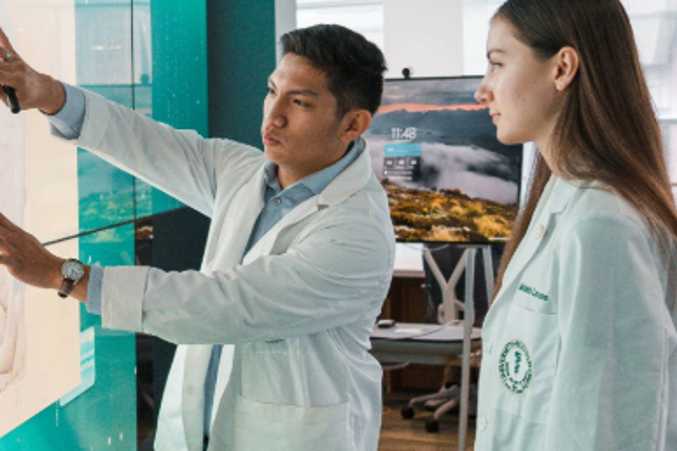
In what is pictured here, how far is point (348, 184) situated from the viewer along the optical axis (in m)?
1.62

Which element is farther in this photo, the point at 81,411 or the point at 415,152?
the point at 415,152

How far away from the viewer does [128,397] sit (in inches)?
104

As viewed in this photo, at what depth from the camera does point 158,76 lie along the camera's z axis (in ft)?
8.91

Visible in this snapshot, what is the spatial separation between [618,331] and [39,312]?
1.38 metres

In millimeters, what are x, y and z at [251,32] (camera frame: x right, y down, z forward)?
(-285, -627, 3021)

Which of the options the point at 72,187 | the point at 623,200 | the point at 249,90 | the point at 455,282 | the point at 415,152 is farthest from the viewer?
the point at 455,282

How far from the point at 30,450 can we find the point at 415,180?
260 centimetres

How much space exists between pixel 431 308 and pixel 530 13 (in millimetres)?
4986

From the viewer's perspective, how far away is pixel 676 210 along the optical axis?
3.82 ft

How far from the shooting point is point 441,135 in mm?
4296

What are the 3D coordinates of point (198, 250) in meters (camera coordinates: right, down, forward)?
(-0.47, 0.09, 3.11)

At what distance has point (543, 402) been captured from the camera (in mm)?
1187

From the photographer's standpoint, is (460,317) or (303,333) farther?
(460,317)

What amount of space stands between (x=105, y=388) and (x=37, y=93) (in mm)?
1214

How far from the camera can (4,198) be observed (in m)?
1.89

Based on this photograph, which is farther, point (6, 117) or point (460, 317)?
point (460, 317)

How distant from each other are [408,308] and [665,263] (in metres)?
5.45

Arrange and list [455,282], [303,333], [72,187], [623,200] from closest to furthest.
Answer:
1. [623,200]
2. [303,333]
3. [72,187]
4. [455,282]

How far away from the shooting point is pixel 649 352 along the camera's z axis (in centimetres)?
111

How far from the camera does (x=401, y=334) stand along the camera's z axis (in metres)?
5.16

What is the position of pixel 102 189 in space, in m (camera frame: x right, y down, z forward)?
(-0.62, -0.09, 2.40)

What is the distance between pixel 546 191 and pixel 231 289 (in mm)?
486
